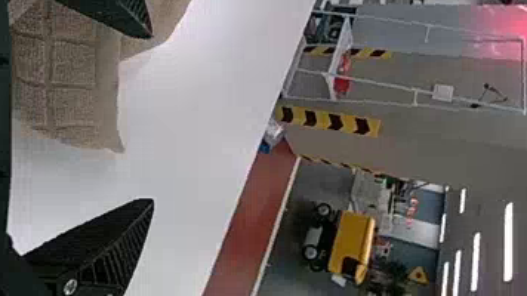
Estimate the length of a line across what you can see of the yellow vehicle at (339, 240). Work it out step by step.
Actual size ≈ 70.9 cm
Edge pixels: (331, 271), (348, 212)
Apparent size = √((348 − 331)² + (271 − 212)²) = 61 px
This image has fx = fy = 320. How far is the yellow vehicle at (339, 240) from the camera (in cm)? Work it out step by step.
Distance = focal length × actual size ÷ apparent size = 320 × 70.9 ÷ 61 = 371.9 cm
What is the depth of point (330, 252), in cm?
390.9
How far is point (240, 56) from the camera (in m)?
0.460
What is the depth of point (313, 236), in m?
4.105
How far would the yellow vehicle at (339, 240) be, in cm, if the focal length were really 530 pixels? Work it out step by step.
Distance = focal length × actual size ÷ apparent size = 530 × 70.9 ÷ 61 = 616.0 cm
